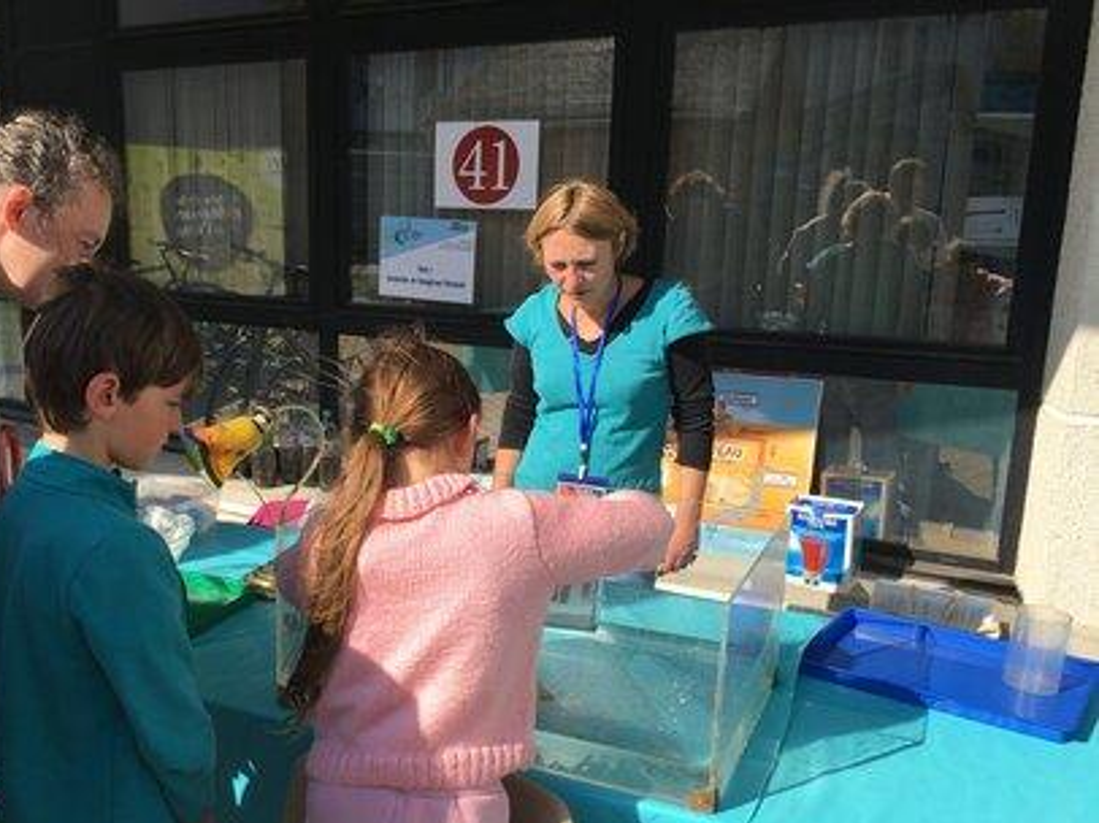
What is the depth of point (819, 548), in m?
3.400
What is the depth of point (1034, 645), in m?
1.870
